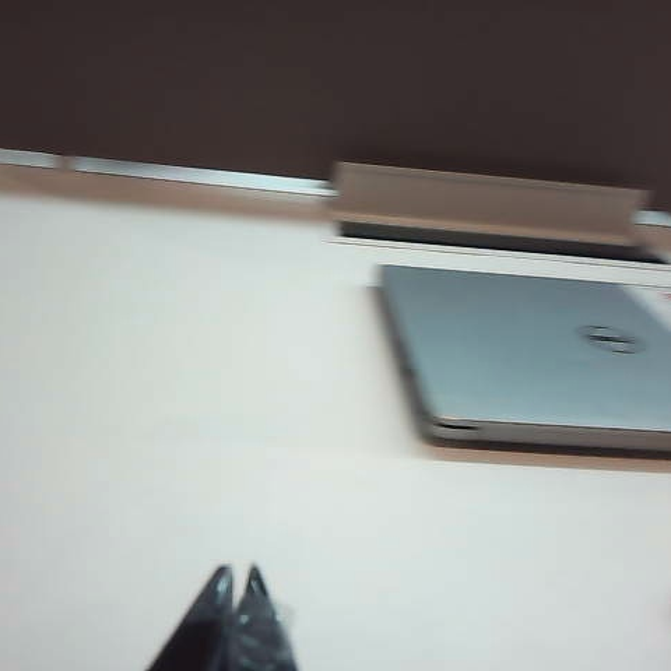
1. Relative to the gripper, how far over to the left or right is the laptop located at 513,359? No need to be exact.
For the laptop located at 513,359: 6 inches right.
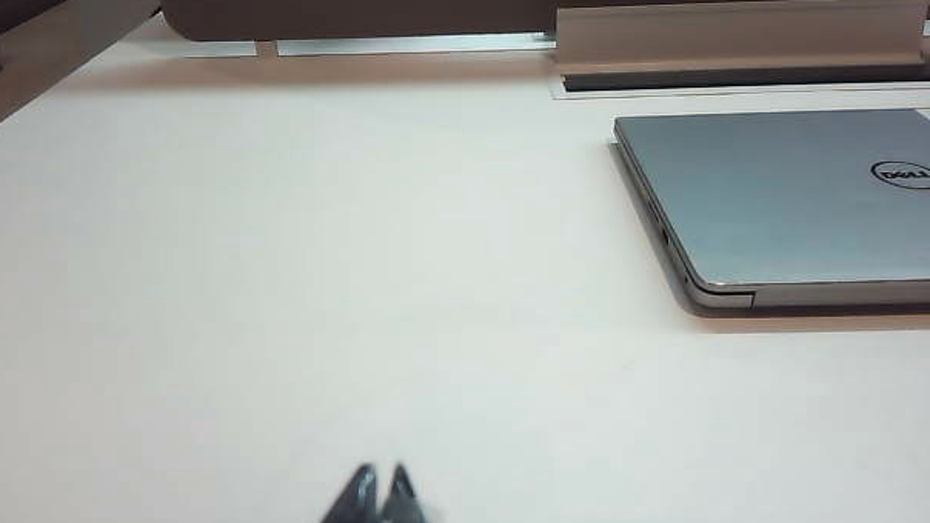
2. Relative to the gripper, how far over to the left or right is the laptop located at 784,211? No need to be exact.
For the laptop located at 784,211: 8 inches right.
